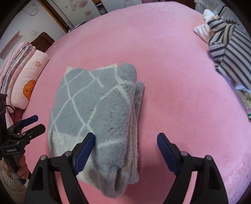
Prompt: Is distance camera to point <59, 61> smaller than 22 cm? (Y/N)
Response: N

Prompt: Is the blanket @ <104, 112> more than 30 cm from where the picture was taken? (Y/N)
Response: N

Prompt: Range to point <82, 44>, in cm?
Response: I'd say 42.8 cm.

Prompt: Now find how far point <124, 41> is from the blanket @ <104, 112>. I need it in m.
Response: Around 0.299 m, point to point.

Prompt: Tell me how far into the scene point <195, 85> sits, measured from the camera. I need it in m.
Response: The camera is 0.156 m from point <195, 85>.

